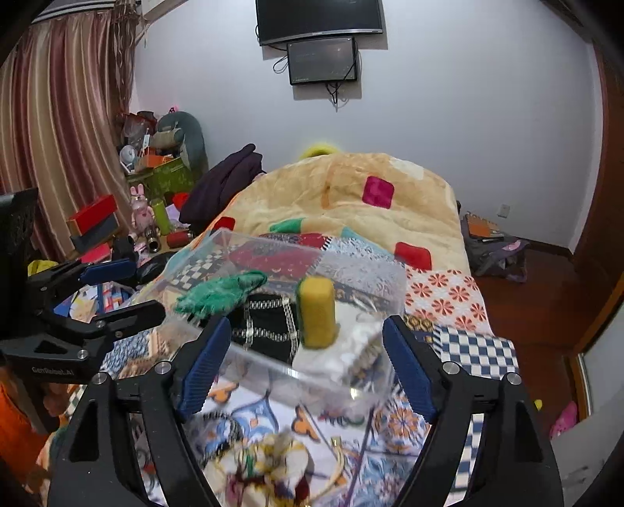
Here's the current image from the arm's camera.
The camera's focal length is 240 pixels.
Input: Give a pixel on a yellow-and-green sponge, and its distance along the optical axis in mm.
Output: column 316, row 316, 198 mm
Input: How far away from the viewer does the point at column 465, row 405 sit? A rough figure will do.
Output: About 52 mm.
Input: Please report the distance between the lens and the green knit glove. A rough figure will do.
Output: About 239 mm.
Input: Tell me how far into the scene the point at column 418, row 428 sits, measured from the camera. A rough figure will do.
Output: About 171 mm.
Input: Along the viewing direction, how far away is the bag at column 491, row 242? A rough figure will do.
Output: About 1008 mm.
